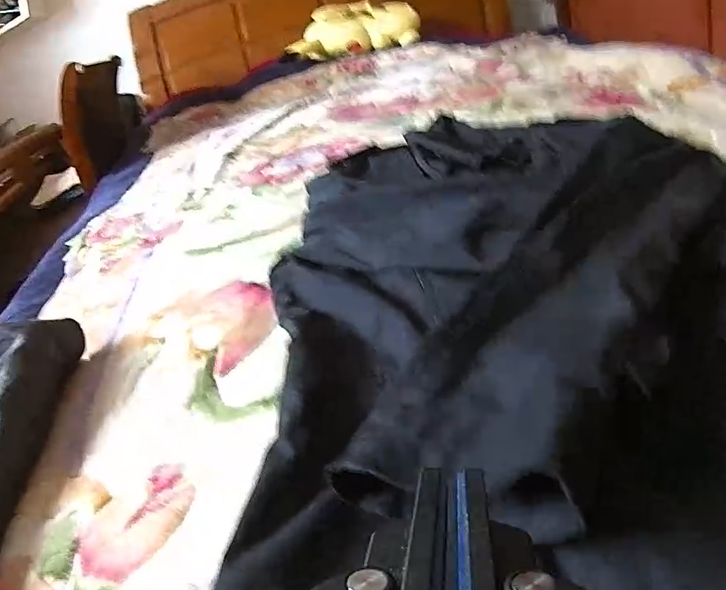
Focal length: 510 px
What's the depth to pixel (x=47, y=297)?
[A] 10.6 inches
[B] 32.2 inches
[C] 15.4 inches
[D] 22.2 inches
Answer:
[D]
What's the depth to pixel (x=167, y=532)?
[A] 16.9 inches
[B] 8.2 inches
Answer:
[B]
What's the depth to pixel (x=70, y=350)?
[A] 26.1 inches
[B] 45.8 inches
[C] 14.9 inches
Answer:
[C]
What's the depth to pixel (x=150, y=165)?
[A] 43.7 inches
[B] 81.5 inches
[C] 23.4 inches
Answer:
[A]
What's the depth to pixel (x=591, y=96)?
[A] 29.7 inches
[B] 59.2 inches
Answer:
[A]
